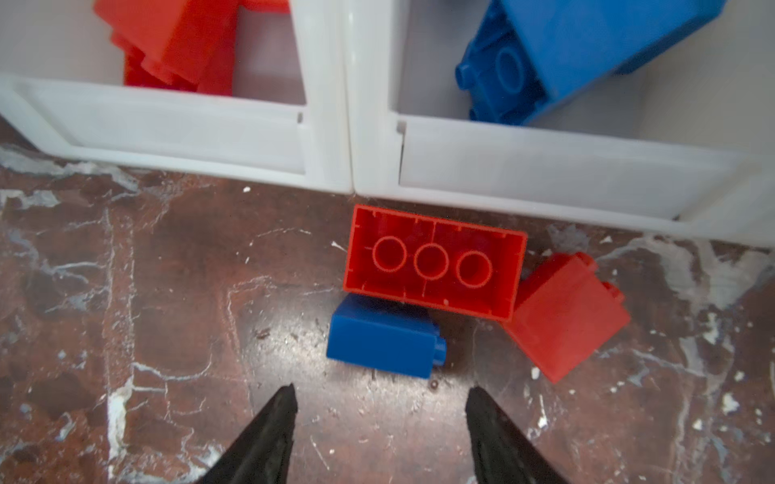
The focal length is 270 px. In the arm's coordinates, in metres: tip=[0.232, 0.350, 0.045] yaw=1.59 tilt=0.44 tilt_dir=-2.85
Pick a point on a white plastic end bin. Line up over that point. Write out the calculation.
White plastic end bin: at (270, 135)
Spot straight below the gripper: (384, 353)
Offset right in the image ≈ -0.031 m
Offset up in the image ≈ 0.083 m
Image right, in the arm's axes = (cos(yaw), sin(yaw)) = (cos(1.59), sin(1.59)) = (-0.019, 1.000)
Image up, in the arm's axes = (-sin(yaw), cos(yaw)) = (-1.000, -0.019)
Move = offset right · image right + offset up · image up = -0.031 · (-0.019, 1.000) + 0.083 · (-1.000, -0.019) = (-0.082, -0.033) m
New position = tip + move = (0.232, 0.350) + (-0.082, -0.033) = (0.150, 0.317) m
Length of the move = √((-0.082)² + (-0.033)²) = 0.088 m
Already lined up (within 0.02 m)? 0.088 ≥ 0.02, so no
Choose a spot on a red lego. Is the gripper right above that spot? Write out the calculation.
Red lego: at (424, 261)
Spot straight below the gripper: (384, 353)
Offset right in the image ≈ 0.018 m
Offset up in the image ≈ 0.044 m
Image right, in the arm's axes = (cos(yaw), sin(yaw)) = (cos(1.59), sin(1.59)) = (-0.019, 1.000)
Image up, in the arm's axes = (-sin(yaw), cos(yaw)) = (-1.000, -0.019)
Move = offset right · image right + offset up · image up = 0.018 · (-0.019, 1.000) + 0.044 · (-1.000, -0.019) = (-0.044, 0.017) m
New position = tip + move = (0.232, 0.350) + (-0.044, 0.017) = (0.188, 0.367) m
Length of the move = √((-0.044)² + 0.017²) = 0.047 m
Lined up (within 0.02 m)? 0.047 ≥ 0.02, so no
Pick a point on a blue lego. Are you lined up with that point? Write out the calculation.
Blue lego: at (383, 335)
Spot straight below the gripper: (384, 353)
Offset right in the image ≈ 0.002 m
Offset up in the image ≈ 0.020 m
Image right, in the arm's axes = (cos(yaw), sin(yaw)) = (cos(1.59), sin(1.59)) = (-0.019, 1.000)
Image up, in the arm's axes = (-sin(yaw), cos(yaw)) = (-1.000, -0.019)
Move = offset right · image right + offset up · image up = 0.002 · (-0.019, 1.000) + 0.020 · (-1.000, -0.019) = (-0.020, 0.002) m
New position = tip + move = (0.232, 0.350) + (-0.020, 0.002) = (0.212, 0.352) m
Length of the move = √((-0.020)² + 0.002²) = 0.02010 m
Lined up (within 0.02 m)? 0.02010 ≥ 0.02, so no
